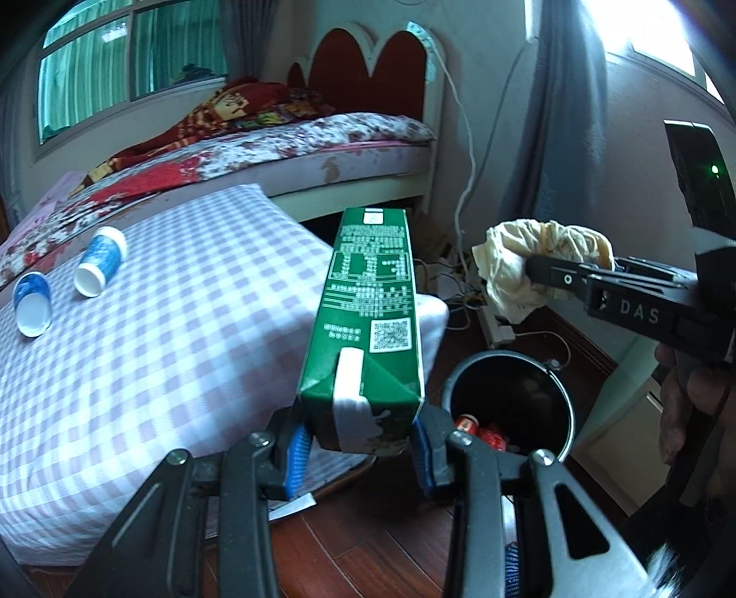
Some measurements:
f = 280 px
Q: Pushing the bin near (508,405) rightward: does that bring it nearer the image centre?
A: no
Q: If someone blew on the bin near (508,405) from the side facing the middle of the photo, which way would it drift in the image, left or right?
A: right
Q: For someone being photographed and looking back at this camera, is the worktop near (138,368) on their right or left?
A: right
